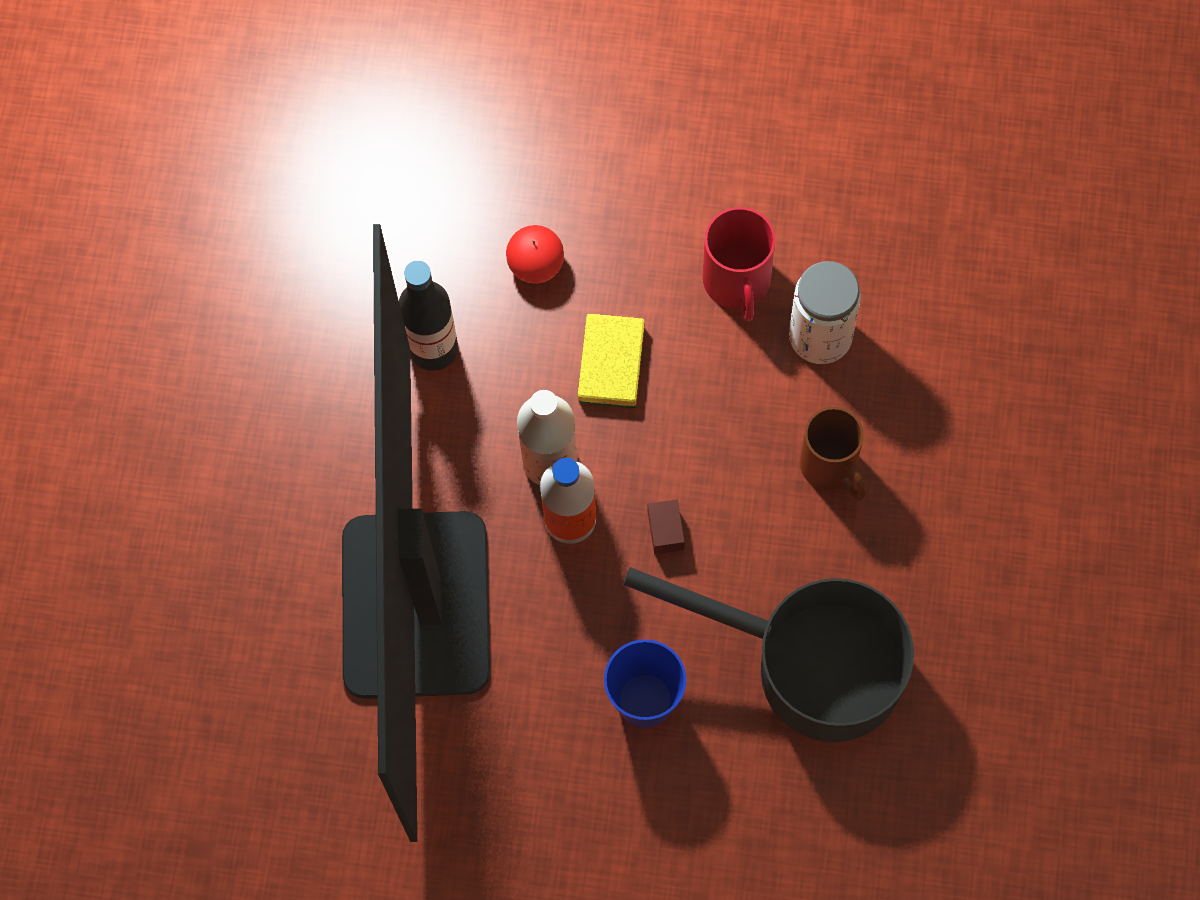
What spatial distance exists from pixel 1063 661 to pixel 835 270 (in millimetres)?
522

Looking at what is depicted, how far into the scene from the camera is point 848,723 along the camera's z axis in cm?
283.5

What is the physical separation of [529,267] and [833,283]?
0.37 metres

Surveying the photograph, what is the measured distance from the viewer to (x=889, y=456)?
3.04m

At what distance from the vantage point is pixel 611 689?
2.88 meters

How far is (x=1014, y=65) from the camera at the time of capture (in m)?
3.20

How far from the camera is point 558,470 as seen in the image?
9.349 feet

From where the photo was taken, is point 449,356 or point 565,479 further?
point 449,356

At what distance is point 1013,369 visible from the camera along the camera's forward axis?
307.0 cm

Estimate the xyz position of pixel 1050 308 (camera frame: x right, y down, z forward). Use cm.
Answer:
(54.5, -17.1, 309.5)

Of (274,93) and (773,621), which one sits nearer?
(773,621)

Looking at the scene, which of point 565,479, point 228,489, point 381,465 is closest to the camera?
point 381,465

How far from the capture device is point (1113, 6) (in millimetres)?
3227

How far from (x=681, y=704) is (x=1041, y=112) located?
0.88 meters

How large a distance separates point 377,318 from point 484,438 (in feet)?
1.45

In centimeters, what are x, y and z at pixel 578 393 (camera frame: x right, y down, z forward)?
(-2.6, -6.7, 304.4)

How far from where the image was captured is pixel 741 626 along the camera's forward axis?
287.3 centimetres
